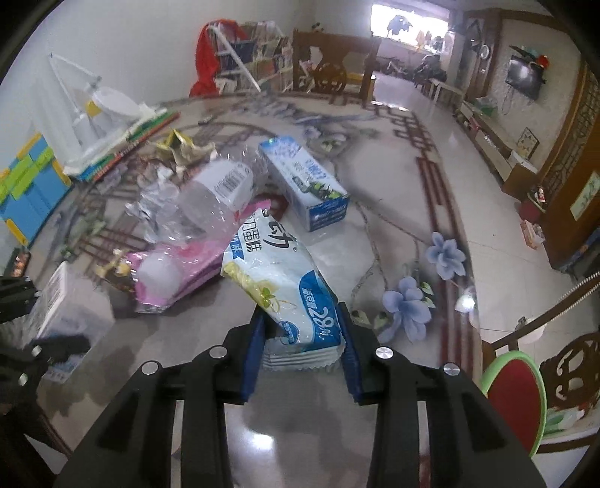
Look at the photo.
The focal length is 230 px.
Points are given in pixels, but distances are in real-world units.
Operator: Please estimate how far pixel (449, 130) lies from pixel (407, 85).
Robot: approx 244.3 cm
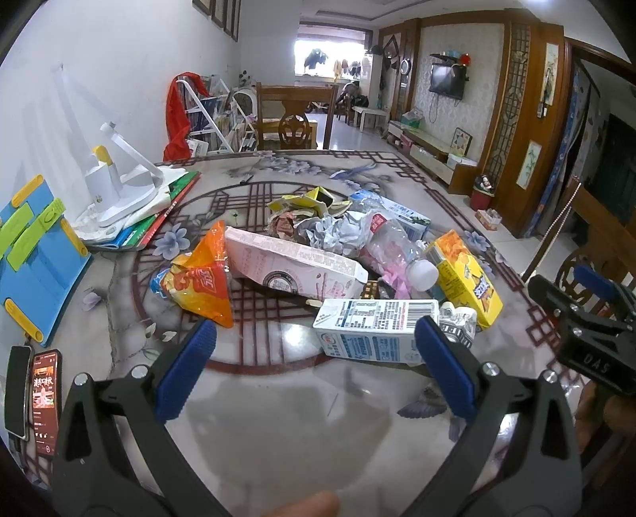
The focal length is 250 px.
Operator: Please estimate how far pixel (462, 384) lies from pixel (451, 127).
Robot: approx 351.4 cm
